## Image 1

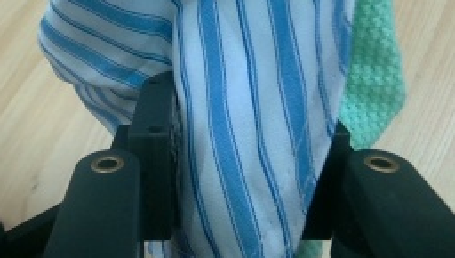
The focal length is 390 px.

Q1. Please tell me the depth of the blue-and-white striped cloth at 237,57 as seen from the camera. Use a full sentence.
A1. The blue-and-white striped cloth at 237,57 appears at a camera distance of 7.9 centimeters.

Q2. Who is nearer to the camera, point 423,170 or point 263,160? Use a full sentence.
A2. Looking at point 423,170 and point 263,160, what sits nearer the lens is point 263,160.

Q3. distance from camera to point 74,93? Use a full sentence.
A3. The camera sees point 74,93 at a depth of 27.7 centimeters.

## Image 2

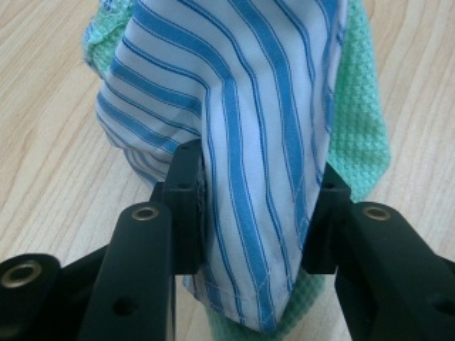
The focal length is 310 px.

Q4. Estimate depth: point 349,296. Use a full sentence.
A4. Point 349,296 appears at a camera distance of 7.5 centimeters.

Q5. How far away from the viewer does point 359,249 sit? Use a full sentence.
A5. From the lens, point 359,249 is about 6.9 centimeters away.

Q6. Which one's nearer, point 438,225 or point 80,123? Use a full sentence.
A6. Between point 438,225 and point 80,123, the one closer to the camera is point 438,225.

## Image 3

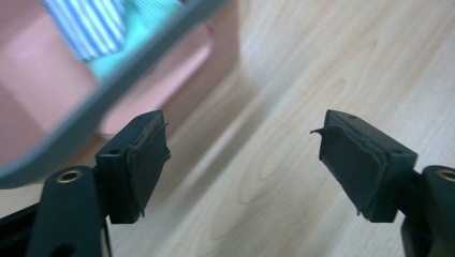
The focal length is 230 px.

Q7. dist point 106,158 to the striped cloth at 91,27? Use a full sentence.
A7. Between point 106,158 and the striped cloth at 91,27, the distance is 15.5 centimeters.

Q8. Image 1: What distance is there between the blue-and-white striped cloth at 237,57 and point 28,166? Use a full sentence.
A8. The direct distance between the blue-and-white striped cloth at 237,57 and point 28,166 works out to 23.4 centimeters.

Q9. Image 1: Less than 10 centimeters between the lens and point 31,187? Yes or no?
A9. no

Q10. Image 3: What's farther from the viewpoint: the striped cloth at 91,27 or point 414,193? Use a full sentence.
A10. Out of the striped cloth at 91,27 and point 414,193, the one further from the camera is the striped cloth at 91,27.

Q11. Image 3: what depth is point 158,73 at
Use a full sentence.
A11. From the lens, point 158,73 is about 13.5 centimeters away.

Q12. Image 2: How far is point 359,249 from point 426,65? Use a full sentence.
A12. Taking depth into account, point 359,249 and point 426,65 are 13.0 centimeters apart.

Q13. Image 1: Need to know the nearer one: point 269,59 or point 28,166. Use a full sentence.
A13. Of point 269,59 and point 28,166, the one in front from the camera's view is point 269,59.

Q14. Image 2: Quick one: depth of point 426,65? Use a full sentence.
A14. Point 426,65 appears at a camera distance of 15.4 centimeters.

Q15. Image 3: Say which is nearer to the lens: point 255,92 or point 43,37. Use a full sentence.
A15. Between point 255,92 and point 43,37, the one more in the foreground is point 255,92.

